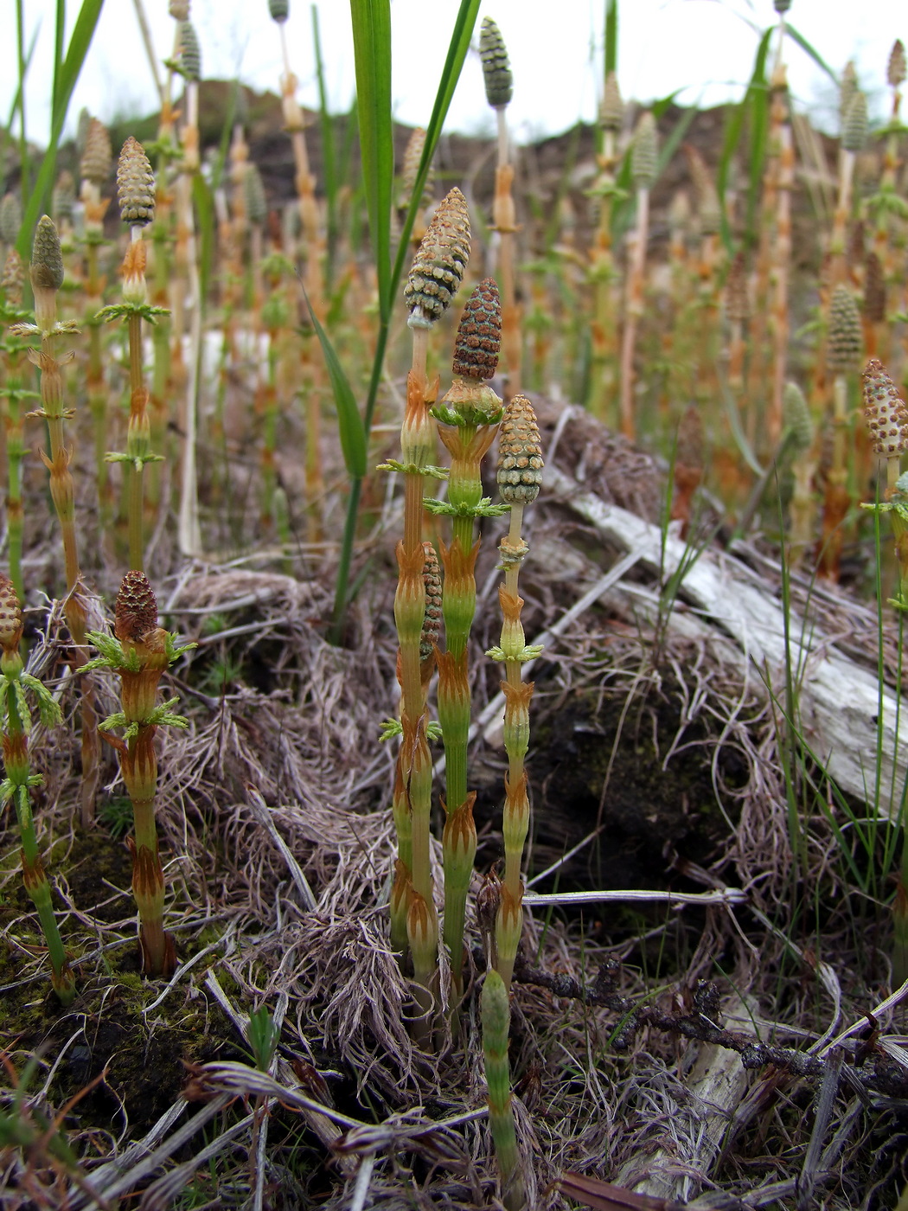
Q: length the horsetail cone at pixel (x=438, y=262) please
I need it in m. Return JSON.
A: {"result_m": 0.025}
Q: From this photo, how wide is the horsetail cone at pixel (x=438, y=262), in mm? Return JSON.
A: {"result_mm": 9}
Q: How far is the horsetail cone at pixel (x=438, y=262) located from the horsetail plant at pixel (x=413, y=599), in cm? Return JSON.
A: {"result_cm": 5.9}
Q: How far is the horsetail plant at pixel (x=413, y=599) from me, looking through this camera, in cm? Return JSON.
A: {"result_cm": 19.7}
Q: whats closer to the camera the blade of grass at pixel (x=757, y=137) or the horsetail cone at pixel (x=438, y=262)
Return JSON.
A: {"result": "horsetail cone"}
